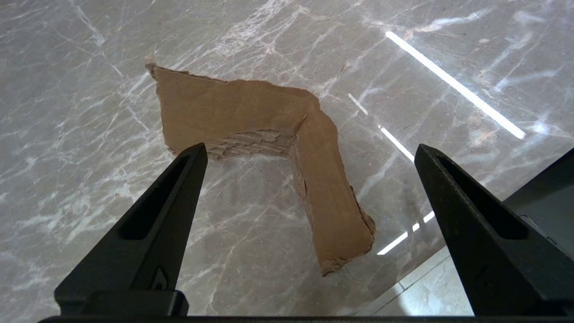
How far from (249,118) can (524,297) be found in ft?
0.389

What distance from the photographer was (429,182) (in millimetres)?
117

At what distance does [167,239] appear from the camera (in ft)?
0.287

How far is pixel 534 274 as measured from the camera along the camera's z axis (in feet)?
0.225

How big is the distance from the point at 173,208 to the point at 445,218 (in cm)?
9.4

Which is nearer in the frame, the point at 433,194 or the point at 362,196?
the point at 433,194

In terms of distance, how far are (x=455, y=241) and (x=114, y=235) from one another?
4.16 inches

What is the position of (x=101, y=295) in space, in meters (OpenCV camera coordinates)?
(-0.040, 0.028, 0.063)

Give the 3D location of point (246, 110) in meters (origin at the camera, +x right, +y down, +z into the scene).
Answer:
(-0.019, -0.026, 0.143)

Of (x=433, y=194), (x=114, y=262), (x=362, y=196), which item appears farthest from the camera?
(x=362, y=196)

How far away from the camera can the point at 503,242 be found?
0.254 ft

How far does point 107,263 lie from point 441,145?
0.606 ft

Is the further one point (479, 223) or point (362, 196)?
point (362, 196)

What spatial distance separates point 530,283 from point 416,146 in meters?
0.130

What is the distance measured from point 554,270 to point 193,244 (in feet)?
0.591

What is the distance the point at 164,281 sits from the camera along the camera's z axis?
0.085m

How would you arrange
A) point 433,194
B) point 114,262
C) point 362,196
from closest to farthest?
1. point 114,262
2. point 433,194
3. point 362,196

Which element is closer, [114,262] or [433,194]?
[114,262]

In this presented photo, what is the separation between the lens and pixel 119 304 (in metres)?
0.061

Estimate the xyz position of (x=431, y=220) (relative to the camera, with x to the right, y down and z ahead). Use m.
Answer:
(0.084, 0.033, 0.169)

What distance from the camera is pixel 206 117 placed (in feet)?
0.493

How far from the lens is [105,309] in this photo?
6.0 centimetres

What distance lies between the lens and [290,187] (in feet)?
0.643
